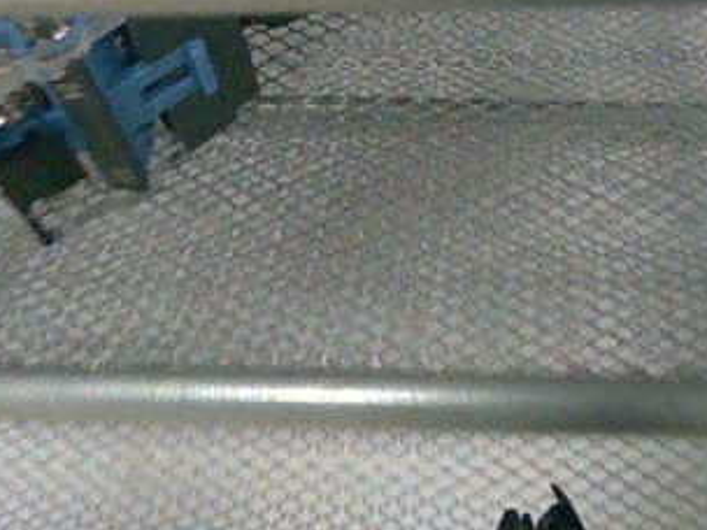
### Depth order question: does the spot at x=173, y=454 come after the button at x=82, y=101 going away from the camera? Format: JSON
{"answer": true}

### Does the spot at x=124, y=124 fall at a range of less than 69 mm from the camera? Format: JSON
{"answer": false}

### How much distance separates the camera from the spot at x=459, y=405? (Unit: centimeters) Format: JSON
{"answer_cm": 11.2}

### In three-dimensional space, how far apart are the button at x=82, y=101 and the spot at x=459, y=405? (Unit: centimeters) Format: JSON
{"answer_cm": 5.9}

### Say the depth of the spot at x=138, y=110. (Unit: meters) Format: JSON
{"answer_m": 0.120}

